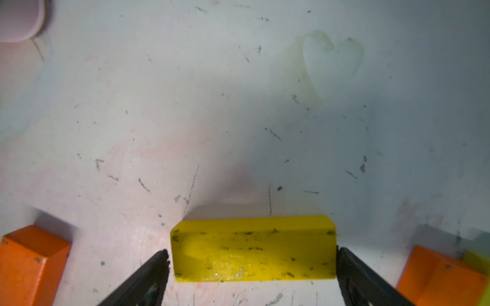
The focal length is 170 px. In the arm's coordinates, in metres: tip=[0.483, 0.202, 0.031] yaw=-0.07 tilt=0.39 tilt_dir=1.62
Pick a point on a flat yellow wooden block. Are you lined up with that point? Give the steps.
Flat yellow wooden block: at (251, 238)
Spot straight below the gripper: (248, 256)
Error right in the picture ≈ 0.002 m
Error up in the picture ≈ 0.013 m
Picture right, in the arm's axes = (cos(yaw), sin(yaw)) = (cos(-0.07), sin(-0.07)) = (0.998, -0.070)
Picture up, in the arm's axes = (-sin(yaw), cos(yaw)) = (0.070, 0.998)
Move = error right × picture right + error up × picture up = 0.002 × (0.998, -0.070) + 0.013 × (0.070, 0.998) = (0.003, 0.013) m
New position = tip + move = (0.483, 0.202) + (0.003, 0.013) = (0.486, 0.215) m
Length of the move = √(0.003² + 0.013²) = 0.013 m
Lined up (within 0.02 m)? 0.013 < 0.02, so yes
